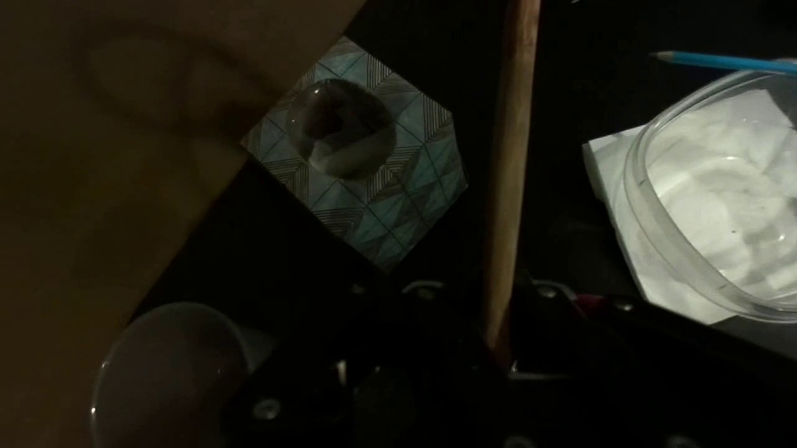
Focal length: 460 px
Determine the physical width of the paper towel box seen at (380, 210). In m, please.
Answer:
0.110 m
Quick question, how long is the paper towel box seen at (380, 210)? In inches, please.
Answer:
6.4 in
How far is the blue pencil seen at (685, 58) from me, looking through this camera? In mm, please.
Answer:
312 mm
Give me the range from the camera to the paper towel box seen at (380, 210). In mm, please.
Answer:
317 mm
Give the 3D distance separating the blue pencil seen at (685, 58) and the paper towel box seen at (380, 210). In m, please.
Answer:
0.233 m
